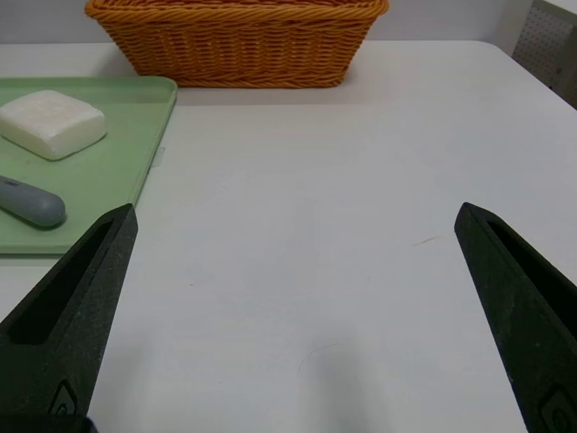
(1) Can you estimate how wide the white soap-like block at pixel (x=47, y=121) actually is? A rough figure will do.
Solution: Somewhere near 0.09 m.
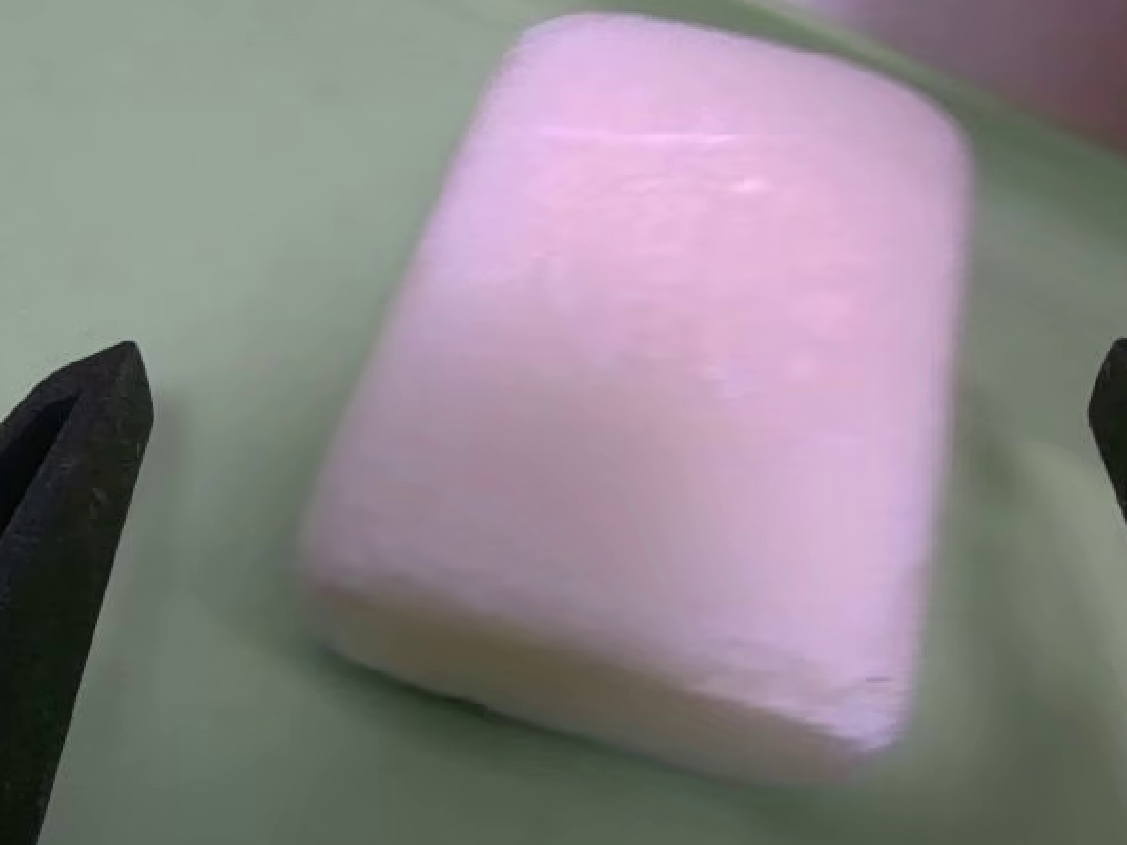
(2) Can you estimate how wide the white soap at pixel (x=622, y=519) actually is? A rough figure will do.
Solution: Somewhere near 0.06 m.
